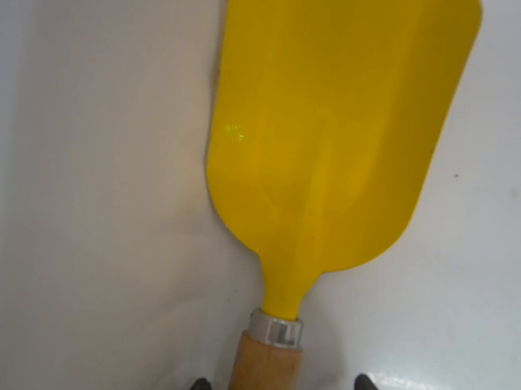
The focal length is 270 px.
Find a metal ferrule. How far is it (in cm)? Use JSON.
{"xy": [272, 331], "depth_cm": 8.1}
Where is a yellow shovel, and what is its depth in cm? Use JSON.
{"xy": [345, 60], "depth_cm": 8.3}
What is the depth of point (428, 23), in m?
0.082
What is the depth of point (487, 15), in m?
0.095
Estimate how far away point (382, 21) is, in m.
0.082
